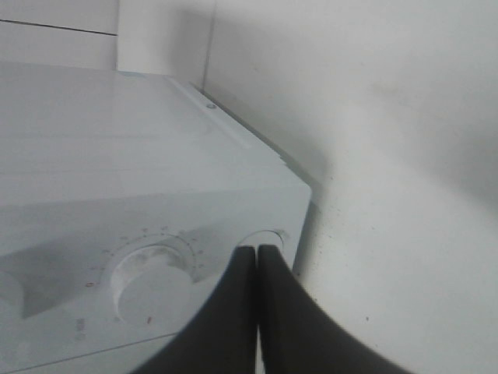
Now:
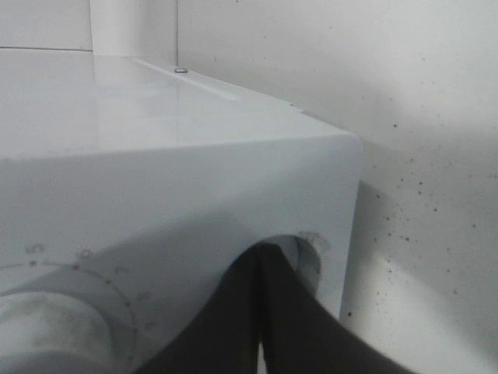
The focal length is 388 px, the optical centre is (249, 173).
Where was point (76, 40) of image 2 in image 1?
[100, 28]
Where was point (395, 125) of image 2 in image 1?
[331, 178]
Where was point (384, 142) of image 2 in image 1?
[325, 185]
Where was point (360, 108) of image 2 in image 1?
[316, 163]
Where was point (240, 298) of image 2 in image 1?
on the gripper
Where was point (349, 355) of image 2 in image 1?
on the gripper
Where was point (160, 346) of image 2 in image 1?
[208, 276]
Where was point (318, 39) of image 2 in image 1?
[299, 115]
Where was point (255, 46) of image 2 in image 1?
[261, 100]
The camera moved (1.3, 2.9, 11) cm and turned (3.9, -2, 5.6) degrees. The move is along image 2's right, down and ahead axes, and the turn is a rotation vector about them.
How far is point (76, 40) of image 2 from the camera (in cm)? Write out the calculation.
Same point in image 1: (100, 28)
Lens distortion: small
Corrected for the turn = (100, 28) rotated by (-3.9, 2, -5.6) degrees = (107, 73)
Parallax in y = 73 - 40 = 33 px
Pixels from centre = 73 - 173 = -100 px
Depth = (focal length · move down - pixels from centre · move ahead) / parallax = (388 · 2.9 - (-100) · 11) / 33 = (1125.2 - (-1100)) / 33 = 2225.2 / 33 = 67.4 cm
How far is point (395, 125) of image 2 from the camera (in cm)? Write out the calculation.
Same point in image 1: (331, 178)
Lens distortion: small
Corrected for the turn = (331, 178) rotated by (-3.9, 2, -5.6) degrees = (347, 196)
Parallax in y = 196 - 125 = 71 px
Pixels from centre = 196 - 173 = 23 px
Depth = (focal length · move down - pixels from centre · move ahead) / parallax = (388 · 2.9 - 23 · 11) / 71 = (1125.2 - 253) / 71 = 872.2 / 71 = 12.3 cm
